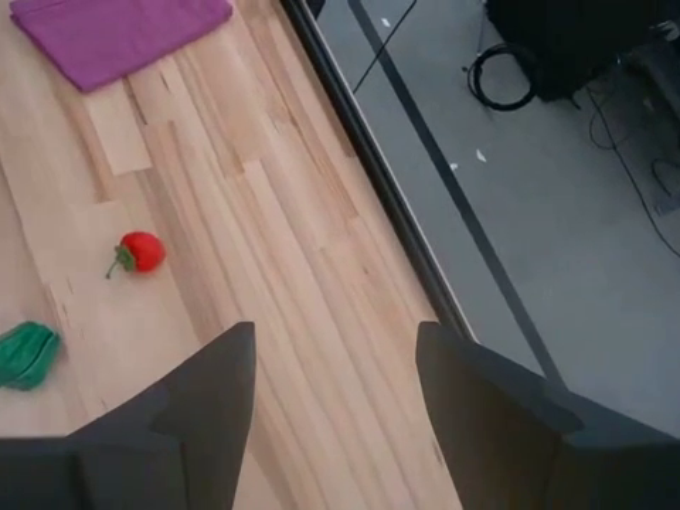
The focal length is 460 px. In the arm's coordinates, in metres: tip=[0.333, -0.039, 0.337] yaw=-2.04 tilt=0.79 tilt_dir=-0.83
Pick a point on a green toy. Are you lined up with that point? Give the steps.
Green toy: pixel (14, 359)
Where the gripper would land if lowered straight down: (181, 406)
Error right in the image ≈ -0.135 m
Error up in the image ≈ 0.030 m
Image right, in the arm's axes = (cos(yaw), sin(yaw)) = (cos(-2.04), sin(-2.04)) = (-0.452, -0.892)
Image up, in the arm's axes = (-sin(yaw), cos(yaw)) = (0.892, -0.452)
Move = error right * image right + error up * image up = -0.135 * (-0.452, -0.892) + 0.030 * (0.892, -0.452) = (0.088, 0.107) m
Goal = tip + move = (0.333, -0.039) + (0.088, 0.107) = (0.421, 0.068) m
Distance to move = sqrt(0.088^2 + 0.107^2) = 0.139 m
Lined up (within 0.02 m)? 0.139 >= 0.02, so no
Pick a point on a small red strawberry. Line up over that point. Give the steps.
Small red strawberry: pixel (140, 248)
Where the gripper would land if lowered straight down: (181, 406)
Error right in the image ≈ -0.054 m
Error up in the image ≈ 0.137 m
Image right, in the arm's axes = (cos(yaw), sin(yaw)) = (cos(-2.04), sin(-2.04)) = (-0.452, -0.892)
Image up, in the arm's axes = (-sin(yaw), cos(yaw)) = (0.892, -0.452)
Move = error right * image right + error up * image up = -0.054 * (-0.452, -0.892) + 0.137 * (0.892, -0.452) = (0.147, -0.014) m
Goal = tip + move = (0.333, -0.039) + (0.147, -0.014) = (0.480, -0.053) m
Distance to move = sqrt(0.147^2 + (-0.014)^2) = 0.148 m
Lined up already (within 0.02 m)? 0.148 >= 0.02, so no
